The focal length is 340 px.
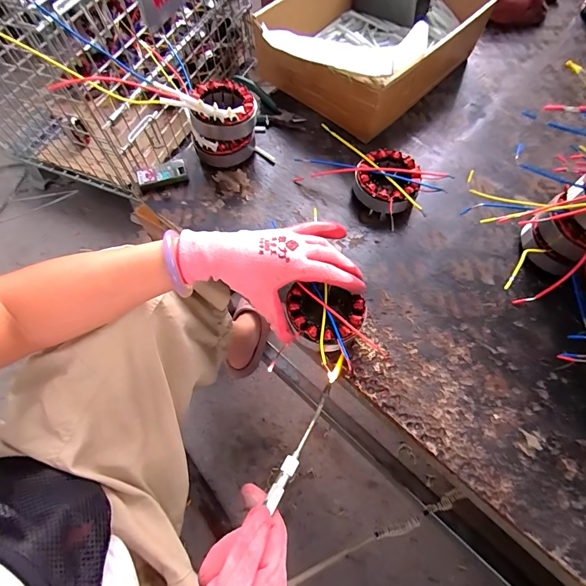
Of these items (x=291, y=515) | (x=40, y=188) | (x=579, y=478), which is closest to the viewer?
(x=579, y=478)

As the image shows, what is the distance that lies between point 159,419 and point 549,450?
41.6cm

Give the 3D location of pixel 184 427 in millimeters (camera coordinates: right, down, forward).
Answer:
(-269, 334, 854)

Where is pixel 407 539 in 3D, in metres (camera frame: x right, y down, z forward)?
(0.252, 0.544, 0.758)

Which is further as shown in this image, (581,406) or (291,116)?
(291,116)

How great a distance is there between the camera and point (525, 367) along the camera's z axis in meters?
0.377

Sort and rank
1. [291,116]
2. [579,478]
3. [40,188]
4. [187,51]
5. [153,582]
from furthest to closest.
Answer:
[40,188] > [187,51] > [291,116] > [153,582] > [579,478]

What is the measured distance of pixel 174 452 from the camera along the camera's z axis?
0.418 metres

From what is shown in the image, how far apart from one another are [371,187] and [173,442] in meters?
0.403

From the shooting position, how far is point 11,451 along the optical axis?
1.181 ft

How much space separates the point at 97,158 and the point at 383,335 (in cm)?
103.4

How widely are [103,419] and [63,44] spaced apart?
74.5cm

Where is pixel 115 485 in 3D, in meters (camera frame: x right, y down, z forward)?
(-0.195, 0.211, 0.378)

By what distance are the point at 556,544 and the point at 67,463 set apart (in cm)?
46.5

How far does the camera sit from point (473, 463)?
1.097 feet

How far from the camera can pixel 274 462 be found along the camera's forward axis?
826mm

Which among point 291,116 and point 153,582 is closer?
point 153,582

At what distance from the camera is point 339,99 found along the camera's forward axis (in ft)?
1.628

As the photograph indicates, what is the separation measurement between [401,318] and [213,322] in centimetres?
31.0

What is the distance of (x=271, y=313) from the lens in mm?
362

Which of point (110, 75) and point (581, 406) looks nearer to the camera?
point (581, 406)

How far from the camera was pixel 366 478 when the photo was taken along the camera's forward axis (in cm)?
81.9

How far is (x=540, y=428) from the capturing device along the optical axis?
0.349m
